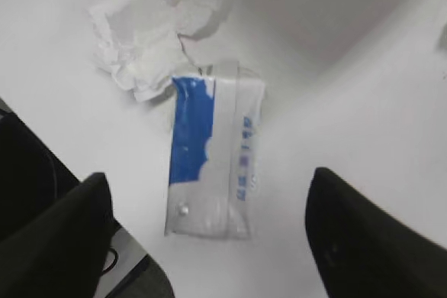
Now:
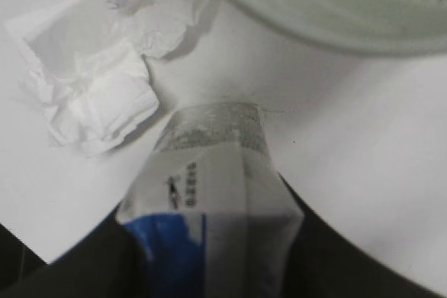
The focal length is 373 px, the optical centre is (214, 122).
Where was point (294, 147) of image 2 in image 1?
[284, 106]
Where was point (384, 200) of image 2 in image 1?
[350, 147]
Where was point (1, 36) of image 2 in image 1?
[79, 20]
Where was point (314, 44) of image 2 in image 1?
[299, 31]
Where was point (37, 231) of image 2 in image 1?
[90, 168]
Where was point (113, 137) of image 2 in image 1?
[157, 88]
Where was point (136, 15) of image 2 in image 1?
[177, 6]
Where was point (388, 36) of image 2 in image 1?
[350, 26]
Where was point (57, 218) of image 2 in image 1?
[106, 157]
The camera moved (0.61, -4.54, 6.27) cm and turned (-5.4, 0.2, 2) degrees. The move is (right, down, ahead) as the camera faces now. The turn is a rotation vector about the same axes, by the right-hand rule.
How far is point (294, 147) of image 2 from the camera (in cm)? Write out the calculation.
In image 1: (284, 106)
Lens distortion: small
Corrected for the turn = (284, 106) rotated by (5.4, -0.2, -2) degrees = (282, 68)
Parallax in y = 68 - 147 = -79 px
Pixels from centre = 68 - 122 = -54 px
Depth = (focal length * move down - pixels from centre * move ahead) / parallax = (373 * (-4.54) - (-54) * 6.27) / (-79) = (-1693.42 - (-338.58)) / (-79) = -1354.84 / (-79) = 17.1 cm
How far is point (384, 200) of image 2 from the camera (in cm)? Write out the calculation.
In image 1: (350, 147)
Lens distortion: small
Corrected for the turn = (350, 147) rotated by (5.4, -0.2, -2) degrees = (349, 107)
Parallax in y = 107 - 200 = -93 px
Pixels from centre = 107 - 122 = -15 px
Depth = (focal length * move down - pixels from centre * move ahead) / parallax = (373 * (-4.54) - (-15) * 6.27) / (-93) = (-1693.42 - (-94.05)) / (-93) = -1599.37 / (-93) = 17.2 cm
